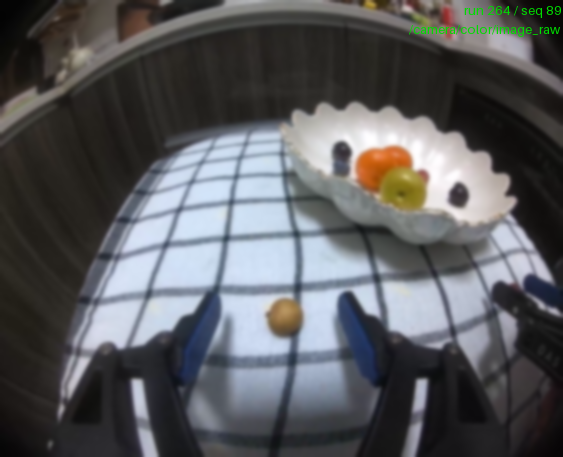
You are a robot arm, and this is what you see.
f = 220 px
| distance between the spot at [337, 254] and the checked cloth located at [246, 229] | 8.4 centimeters |
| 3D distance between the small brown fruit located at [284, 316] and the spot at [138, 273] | 14.0 centimeters |
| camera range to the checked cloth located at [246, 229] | 19.8 centimeters |
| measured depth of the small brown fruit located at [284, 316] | 12.2 centimeters |
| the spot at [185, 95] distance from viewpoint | 49.4 centimeters |
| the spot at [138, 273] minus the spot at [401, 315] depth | 3.6 centimeters |
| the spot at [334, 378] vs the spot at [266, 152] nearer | The spot at [334, 378] |
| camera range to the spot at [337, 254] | 17.4 centimeters |
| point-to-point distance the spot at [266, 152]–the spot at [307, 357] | 27.5 centimeters |
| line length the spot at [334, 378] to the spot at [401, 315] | 6.7 centimeters |
